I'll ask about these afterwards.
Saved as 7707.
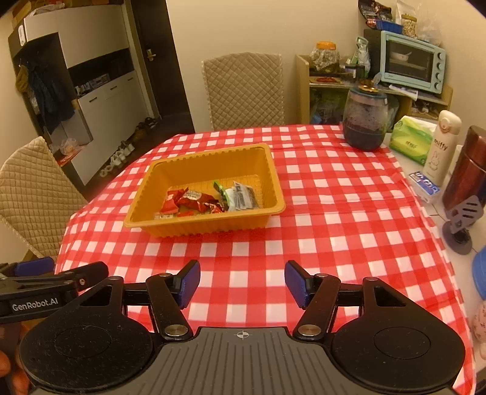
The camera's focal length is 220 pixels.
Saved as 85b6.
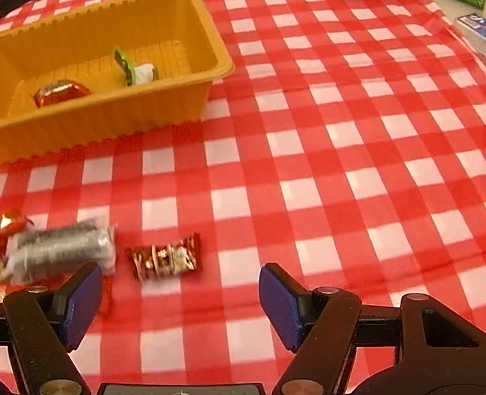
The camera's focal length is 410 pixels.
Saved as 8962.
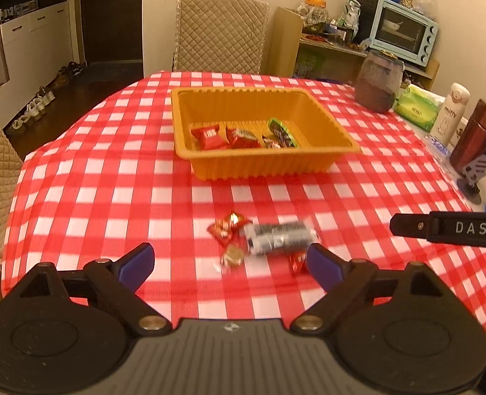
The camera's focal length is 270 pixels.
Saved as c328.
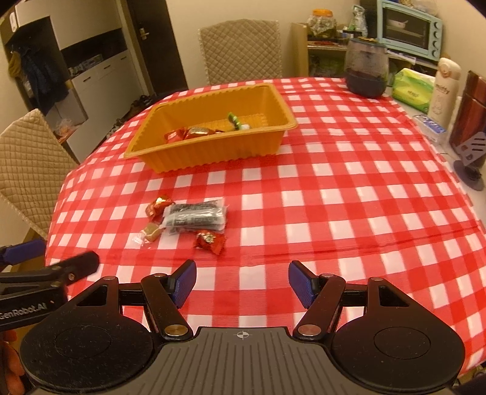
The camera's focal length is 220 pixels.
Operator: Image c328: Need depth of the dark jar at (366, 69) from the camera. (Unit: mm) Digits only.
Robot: 434
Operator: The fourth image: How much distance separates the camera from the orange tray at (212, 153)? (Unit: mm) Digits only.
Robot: 351
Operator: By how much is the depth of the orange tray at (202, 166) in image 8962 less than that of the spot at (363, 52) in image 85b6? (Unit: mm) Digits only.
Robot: 89
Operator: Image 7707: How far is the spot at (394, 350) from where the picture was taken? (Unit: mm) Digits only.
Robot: 41
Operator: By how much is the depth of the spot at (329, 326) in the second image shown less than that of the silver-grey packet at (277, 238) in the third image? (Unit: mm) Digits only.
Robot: 219
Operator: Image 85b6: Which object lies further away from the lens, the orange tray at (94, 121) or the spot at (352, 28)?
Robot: spot at (352, 28)
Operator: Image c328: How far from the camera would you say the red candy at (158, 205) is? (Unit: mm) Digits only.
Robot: 308
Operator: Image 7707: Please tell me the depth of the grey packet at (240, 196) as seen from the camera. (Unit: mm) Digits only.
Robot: 420
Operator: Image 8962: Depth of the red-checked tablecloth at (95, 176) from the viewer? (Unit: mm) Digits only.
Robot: 353
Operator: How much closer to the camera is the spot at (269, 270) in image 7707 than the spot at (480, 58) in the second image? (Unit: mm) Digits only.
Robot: 80
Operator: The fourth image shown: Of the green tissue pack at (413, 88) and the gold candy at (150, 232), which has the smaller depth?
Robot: gold candy
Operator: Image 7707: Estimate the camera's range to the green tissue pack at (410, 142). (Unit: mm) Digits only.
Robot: 489
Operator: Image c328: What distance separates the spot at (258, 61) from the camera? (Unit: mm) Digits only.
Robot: 1050
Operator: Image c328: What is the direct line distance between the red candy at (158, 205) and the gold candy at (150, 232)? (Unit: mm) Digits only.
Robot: 43
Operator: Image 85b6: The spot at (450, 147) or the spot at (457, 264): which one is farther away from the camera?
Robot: spot at (450, 147)
